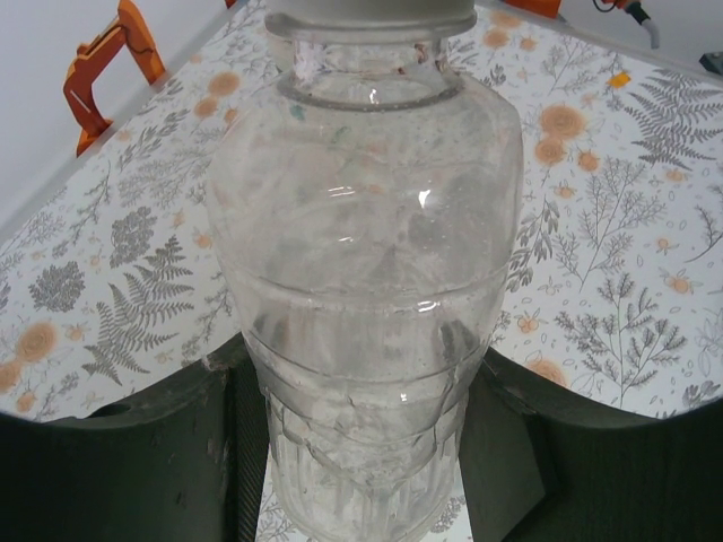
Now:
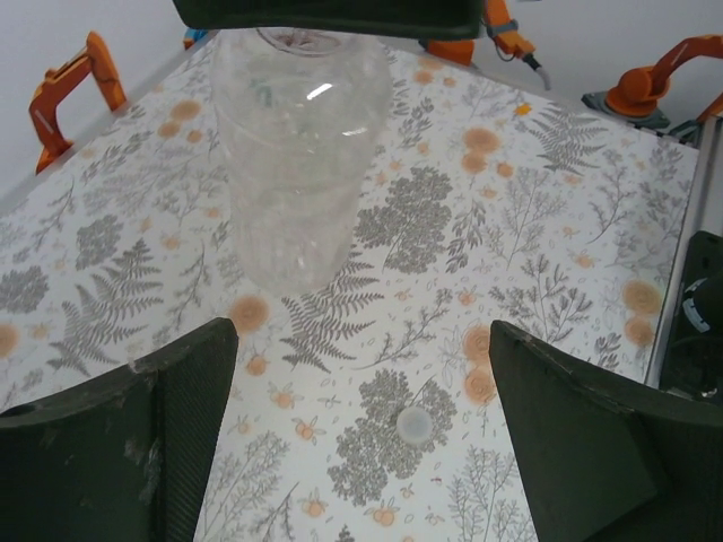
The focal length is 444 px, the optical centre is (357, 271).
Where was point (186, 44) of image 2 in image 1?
[228, 2]
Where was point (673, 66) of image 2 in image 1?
out of view
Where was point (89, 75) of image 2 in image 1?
[124, 47]
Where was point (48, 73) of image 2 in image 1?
[79, 49]
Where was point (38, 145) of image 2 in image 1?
[77, 125]
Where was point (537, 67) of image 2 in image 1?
[644, 19]
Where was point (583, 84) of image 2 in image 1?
[704, 37]
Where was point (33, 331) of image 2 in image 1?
[70, 332]
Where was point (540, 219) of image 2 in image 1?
[628, 227]
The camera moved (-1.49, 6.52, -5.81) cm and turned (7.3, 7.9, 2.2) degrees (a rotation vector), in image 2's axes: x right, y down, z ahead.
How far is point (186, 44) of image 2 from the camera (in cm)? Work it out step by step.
Match in image 1: (228, 2)
Lens distortion: small
Without the rotation = (228, 2) rotated by (-7.3, -7.9, -2.2) degrees = (160, 69)
Shift in x = 160 - 186 = -26 px
Pixels from centre = 160 - 357 = -197 px
Depth = (focal length * move right - pixels from centre * move ahead) / shift = (444 * (-1.49) - (-197) * (-5.81)) / (-26) = (-661.56 - 1144.57) / (-26) = -1806.13 / (-26) = 69.5 cm
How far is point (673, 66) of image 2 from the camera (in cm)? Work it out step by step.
Match in image 1: out of view, so can't triangulate
Depth by eye ~ 57.1 cm
